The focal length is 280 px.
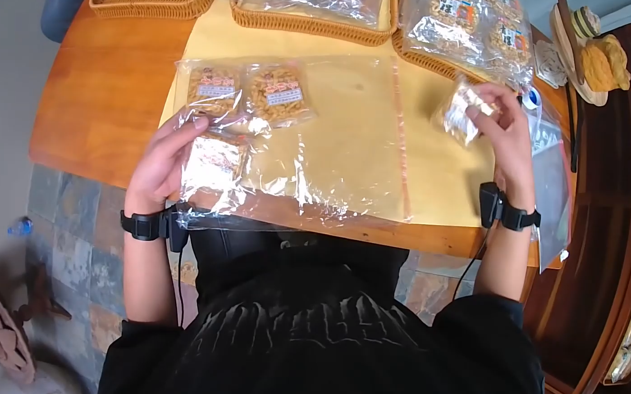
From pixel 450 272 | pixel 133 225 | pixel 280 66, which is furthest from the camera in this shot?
pixel 450 272

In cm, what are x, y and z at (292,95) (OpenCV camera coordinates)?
(-3.1, -13.1, 34.3)

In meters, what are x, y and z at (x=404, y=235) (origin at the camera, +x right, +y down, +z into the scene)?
(0.132, 0.057, 0.398)

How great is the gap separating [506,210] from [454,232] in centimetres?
10.1

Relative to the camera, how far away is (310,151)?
0.373m

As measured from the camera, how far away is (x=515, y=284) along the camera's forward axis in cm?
33.5

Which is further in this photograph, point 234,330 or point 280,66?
point 280,66

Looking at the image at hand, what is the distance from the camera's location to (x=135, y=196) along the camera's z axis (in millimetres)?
295

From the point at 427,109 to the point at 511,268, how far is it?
0.279m

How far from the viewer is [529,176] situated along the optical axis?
286 millimetres

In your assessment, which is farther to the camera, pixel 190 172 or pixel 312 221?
pixel 312 221

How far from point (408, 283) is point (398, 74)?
103.4 cm

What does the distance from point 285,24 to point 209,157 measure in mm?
218

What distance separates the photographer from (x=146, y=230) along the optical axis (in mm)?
311

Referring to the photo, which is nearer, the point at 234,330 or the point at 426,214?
the point at 234,330

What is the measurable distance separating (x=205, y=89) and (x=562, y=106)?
762mm

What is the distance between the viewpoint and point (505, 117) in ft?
1.019

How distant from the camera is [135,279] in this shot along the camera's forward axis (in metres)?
0.314

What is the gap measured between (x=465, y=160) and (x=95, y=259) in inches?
56.71

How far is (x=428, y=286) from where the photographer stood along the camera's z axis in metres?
1.159

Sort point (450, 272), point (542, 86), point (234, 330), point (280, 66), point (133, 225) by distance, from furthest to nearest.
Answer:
1. point (450, 272)
2. point (542, 86)
3. point (280, 66)
4. point (133, 225)
5. point (234, 330)

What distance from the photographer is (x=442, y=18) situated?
29.2cm

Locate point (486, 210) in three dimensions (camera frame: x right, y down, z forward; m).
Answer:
(0.252, 0.020, 0.356)
